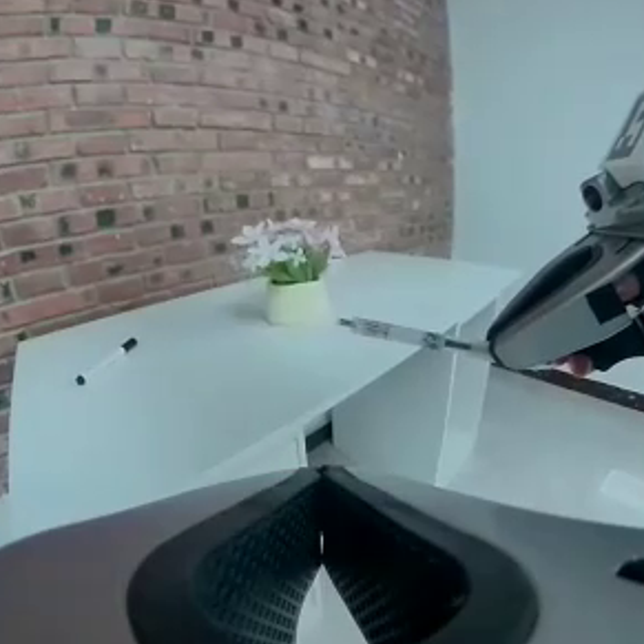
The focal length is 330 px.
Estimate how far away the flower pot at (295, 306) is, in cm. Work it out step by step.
True size ~ 12.8 cm
Edge pixels: (265, 307), (329, 301)
Size in the image = sqrt((329 - 265)**2 + (307 - 301)**2) = 64 px
Distance = focal length * true size / size in the image = 330 * 12.8 / 64 = 66.0 cm
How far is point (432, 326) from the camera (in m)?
0.618
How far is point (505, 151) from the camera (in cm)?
160.0
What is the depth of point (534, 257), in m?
1.634
